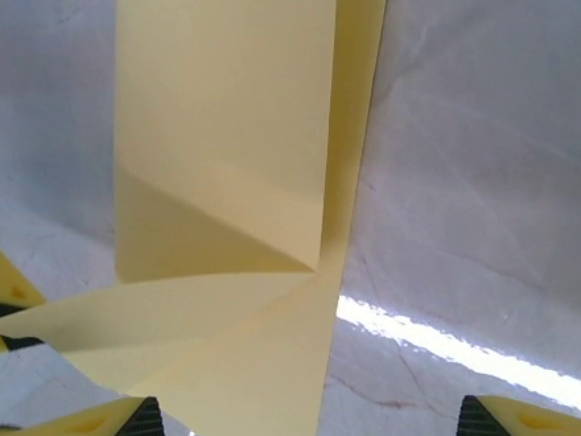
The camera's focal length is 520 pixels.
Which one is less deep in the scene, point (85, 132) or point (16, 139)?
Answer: Point (85, 132)
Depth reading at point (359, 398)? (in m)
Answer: ~0.148 m
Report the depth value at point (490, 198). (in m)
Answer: ~0.112 m
